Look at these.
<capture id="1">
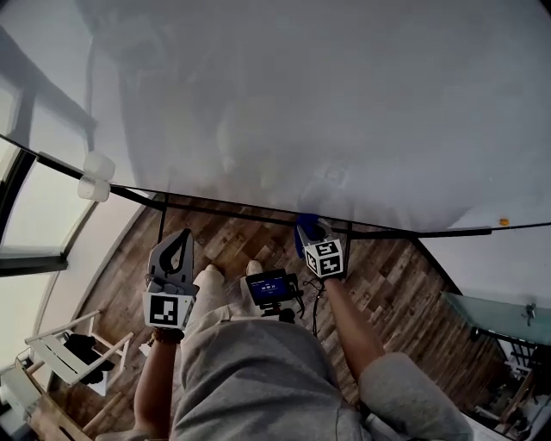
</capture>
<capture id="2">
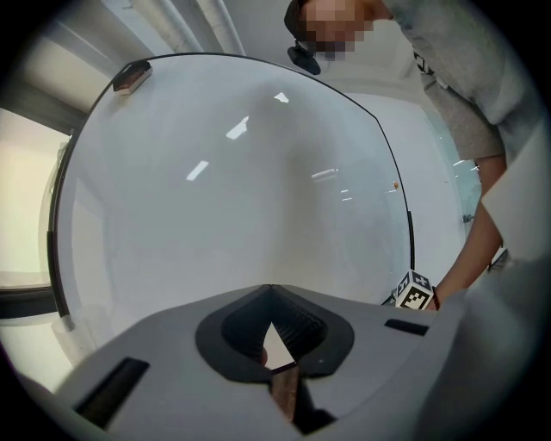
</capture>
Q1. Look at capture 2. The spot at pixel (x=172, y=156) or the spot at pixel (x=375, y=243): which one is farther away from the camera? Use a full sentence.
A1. Out of the spot at pixel (x=172, y=156) and the spot at pixel (x=375, y=243), the one further from the camera is the spot at pixel (x=375, y=243).

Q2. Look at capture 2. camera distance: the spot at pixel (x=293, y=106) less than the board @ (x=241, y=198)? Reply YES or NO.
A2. NO.

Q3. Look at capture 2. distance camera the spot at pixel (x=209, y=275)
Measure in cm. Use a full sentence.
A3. Seen from the camera, the spot at pixel (x=209, y=275) lies at a depth of 18.5 cm.

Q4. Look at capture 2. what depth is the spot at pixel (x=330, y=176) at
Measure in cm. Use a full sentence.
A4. The camera sees the spot at pixel (x=330, y=176) at a depth of 28.9 cm.

